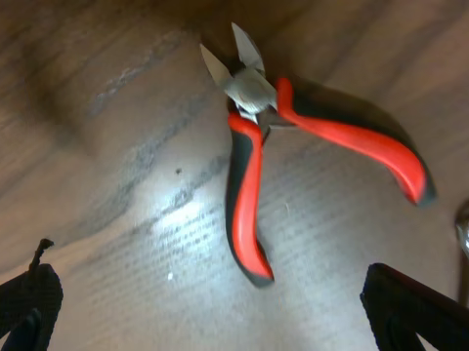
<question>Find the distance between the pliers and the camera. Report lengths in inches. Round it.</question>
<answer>4</answer>
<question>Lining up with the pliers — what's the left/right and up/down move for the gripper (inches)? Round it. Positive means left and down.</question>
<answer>[-2, -2]</answer>
